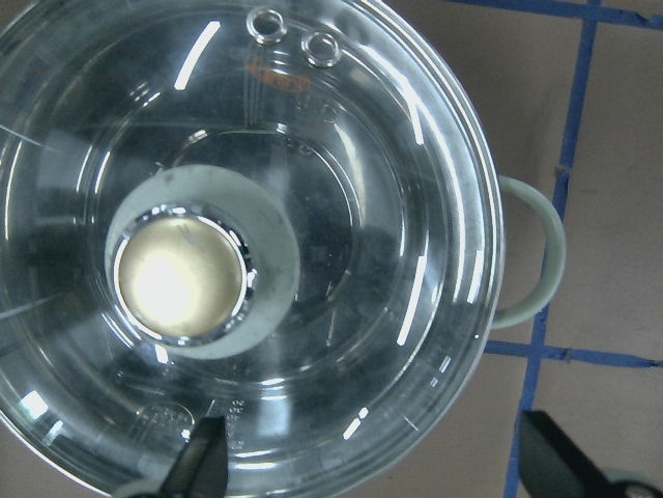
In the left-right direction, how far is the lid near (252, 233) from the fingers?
Left 4cm.

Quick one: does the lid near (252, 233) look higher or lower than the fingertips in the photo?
Higher.

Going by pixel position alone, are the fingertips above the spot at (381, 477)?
Yes.

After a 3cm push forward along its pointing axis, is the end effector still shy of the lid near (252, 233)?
No.

